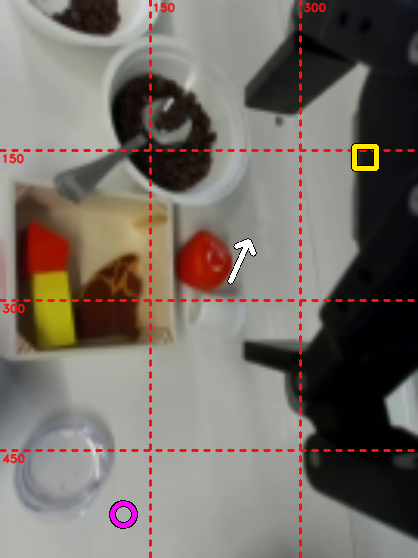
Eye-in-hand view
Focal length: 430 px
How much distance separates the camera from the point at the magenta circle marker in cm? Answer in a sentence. The z-distance from the camera to the point at the magenta circle marker is 38 centimeters.
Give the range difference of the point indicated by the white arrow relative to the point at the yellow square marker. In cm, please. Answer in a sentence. How much farther the point indicated by the white arrow is than the point at the yellow square marker from the camera: 41 centimeters.
